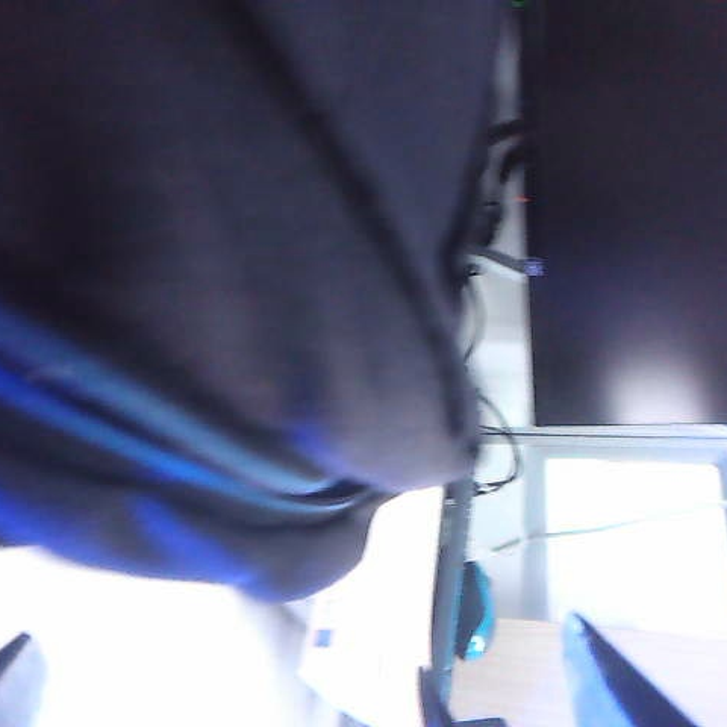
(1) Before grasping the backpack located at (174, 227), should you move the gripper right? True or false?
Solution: false
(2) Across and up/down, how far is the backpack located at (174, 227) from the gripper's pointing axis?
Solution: left: 1.4 cm, up: 5.4 cm
